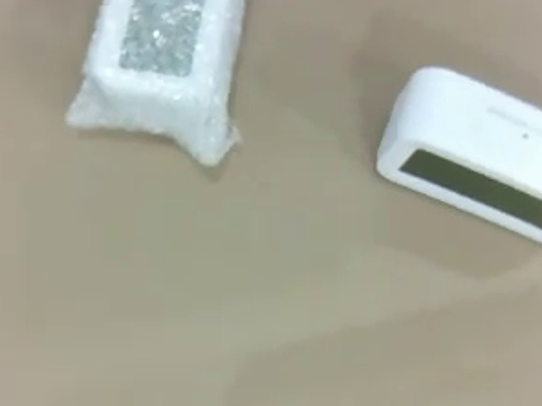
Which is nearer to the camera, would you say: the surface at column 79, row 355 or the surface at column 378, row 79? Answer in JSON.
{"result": "surface at column 79, row 355"}
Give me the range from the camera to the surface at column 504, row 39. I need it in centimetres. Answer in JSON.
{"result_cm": 45.3}
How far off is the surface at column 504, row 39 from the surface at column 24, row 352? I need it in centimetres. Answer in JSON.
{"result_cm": 38.3}
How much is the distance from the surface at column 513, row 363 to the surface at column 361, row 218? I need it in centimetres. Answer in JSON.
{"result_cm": 13.4}
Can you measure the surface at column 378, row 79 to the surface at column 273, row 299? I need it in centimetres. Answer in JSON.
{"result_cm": 16.0}
